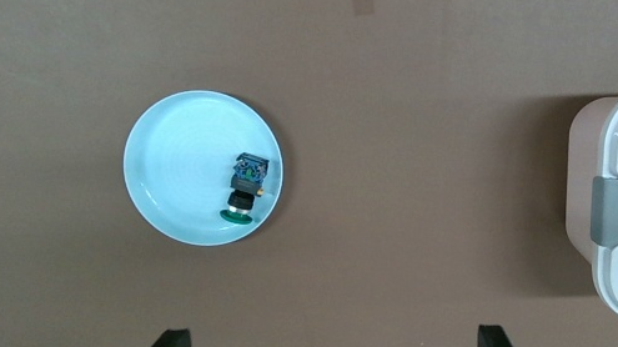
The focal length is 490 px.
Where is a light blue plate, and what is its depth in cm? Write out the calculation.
Location: (185, 144)
Edge pixels: (124, 168), (281, 168)
Apparent size = 281 − 124 = 157 px
True size ≈ 18.3 cm
Distance from the camera = focal length × true size / apparent size = 490 × 18.3 / 157 = 57.1 cm
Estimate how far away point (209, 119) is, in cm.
56.9
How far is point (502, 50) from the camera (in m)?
0.565
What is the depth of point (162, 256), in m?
0.597
